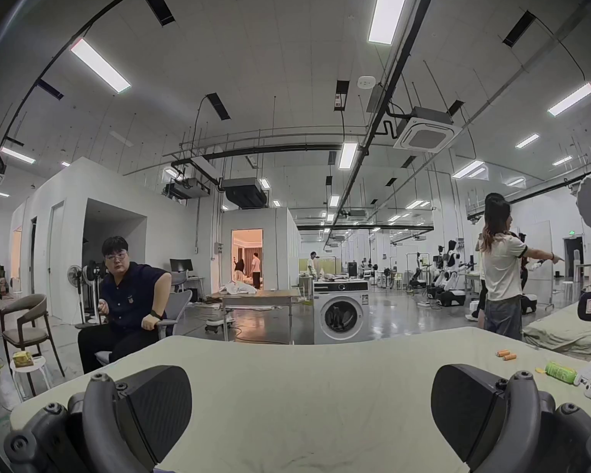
Estimate how far from the lens pixel 340,118 is. Measure in feet. Tell me briefly.
Roughly 19.1 feet from the viewpoint.

Checking: how far is pixel 303,365 from my camera right now in feet? Tell me briefly.
2.7 feet, roughly.

Depth of pixel 383,92 from the viewer in feet? Tell me briefly.
Close to 9.3 feet.

Tell me the distance between pixel 303,365 and pixel 246,344. Measure in feet. Tell me briefly.
It comes to 1.4 feet.

Verify: pixel 246,344 has smaller depth from the camera than pixel 220,250. Reply YES or NO.
YES.

